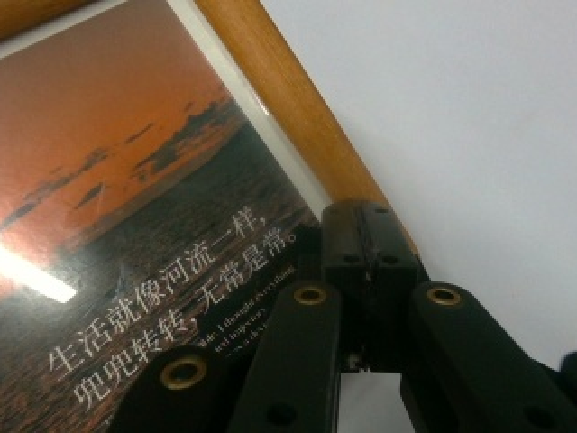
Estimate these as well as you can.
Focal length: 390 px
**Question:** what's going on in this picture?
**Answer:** a black gripper is reaching over the corner of a wood-framed picture with an orange sky and white chinese text, set against a plain pale surface.

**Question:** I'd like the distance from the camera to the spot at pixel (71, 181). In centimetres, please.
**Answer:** 11.4

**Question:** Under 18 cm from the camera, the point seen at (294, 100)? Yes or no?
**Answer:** Yes

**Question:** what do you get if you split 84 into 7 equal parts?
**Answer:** each part would be 12.

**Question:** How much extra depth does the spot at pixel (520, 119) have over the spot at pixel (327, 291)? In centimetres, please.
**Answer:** 9.2

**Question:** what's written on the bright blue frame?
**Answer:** the frame isn't blue, it's a brownish wood color.

